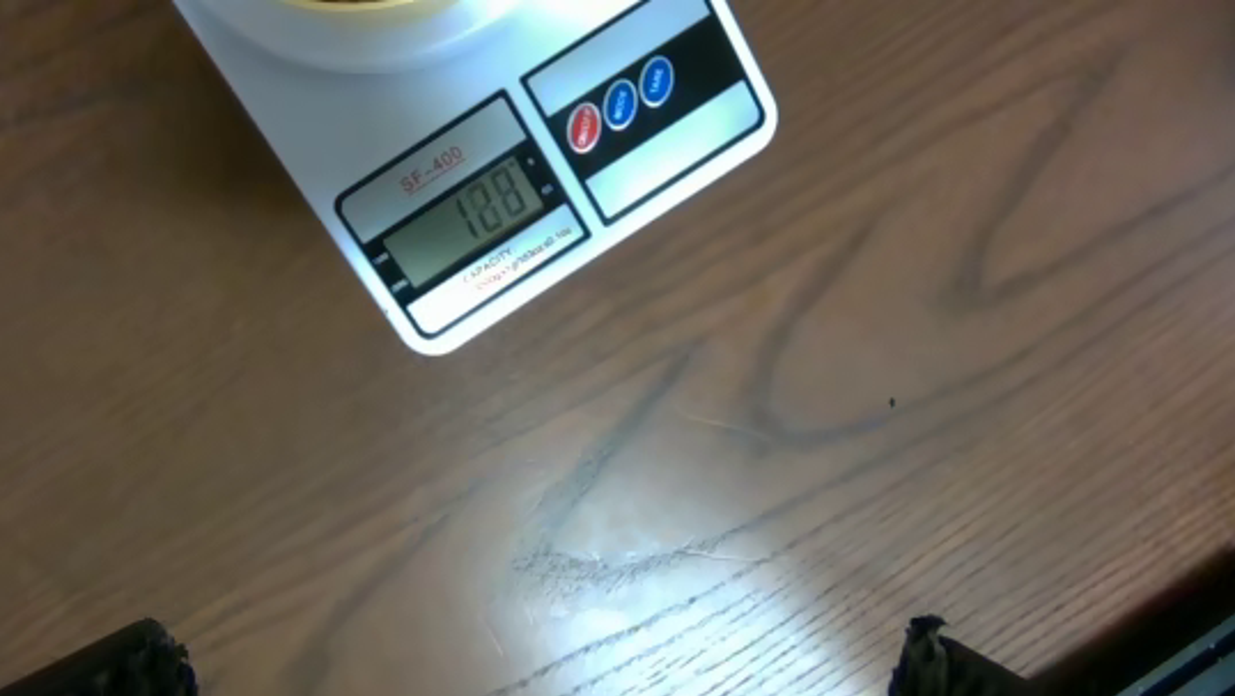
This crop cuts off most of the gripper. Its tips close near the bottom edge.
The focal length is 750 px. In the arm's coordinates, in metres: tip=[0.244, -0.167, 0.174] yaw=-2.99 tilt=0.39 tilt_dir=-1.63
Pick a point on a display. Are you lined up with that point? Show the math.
Display: pixel (478, 214)
Going straight down, the gripper lands at: (501, 468)
Gap right in the image ≈ -0.009 m
Gap up in the image ≈ 0.088 m
Image right, in the arm's axes = (cos(yaw), sin(yaw)) = (cos(-2.99), sin(-2.99)) = (-0.989, -0.151)
Image up, in the arm's axes = (-sin(yaw), cos(yaw)) = (0.151, -0.989)
Move = gap right × image right + gap up × image up = -0.009 × (-0.989, -0.151) + 0.088 × (0.151, -0.989) = (0.022, -0.086) m
New position = tip + move = (0.244, -0.167) + (0.022, -0.086) = (0.266, -0.253) m
Distance to move = √(0.022² + (-0.086)²) = 0.089 m
Lined up (within 0.02 m)? 0.089 ≥ 0.02, so no
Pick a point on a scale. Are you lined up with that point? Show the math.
Scale: pixel (492, 129)
Going straight down, the gripper lands at: (501, 468)
Gap right in the image ≈ -0.005 m
Gap up in the image ≈ 0.115 m
Image right, in the arm's axes = (cos(yaw), sin(yaw)) = (cos(-2.99), sin(-2.99)) = (-0.989, -0.151)
Image up, in the arm's axes = (-sin(yaw), cos(yaw)) = (0.151, -0.989)
Move = gap right × image right + gap up × image up = -0.005 × (-0.989, -0.151) + 0.115 × (0.151, -0.989) = (0.022, -0.113) m
New position = tip + move = (0.244, -0.167) + (0.022, -0.113) = (0.266, -0.280) m
Distance to move = √(0.022² + (-0.113)²) = 0.115 m
Lined up (within 0.02 m)? 0.115 ≥ 0.02, so no
